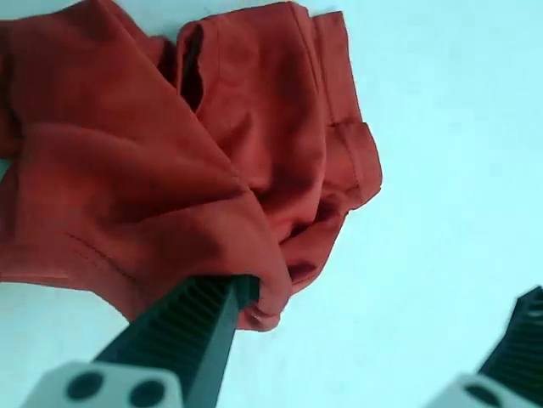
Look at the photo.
- farther one between the surface at (303, 65) and the surface at (530, 259): The surface at (530, 259).
- the surface at (434, 301) compared to the surface at (64, 321), nearer: The surface at (64, 321).
- range to the surface at (305, 14): 20.1 centimeters.
- the surface at (263, 43) camera distance: 19.5 centimeters.
- the surface at (480, 97) z-depth: 24.7 centimeters.
- measured distance the surface at (303, 65) to the surface at (434, 301): 17.1 centimeters.
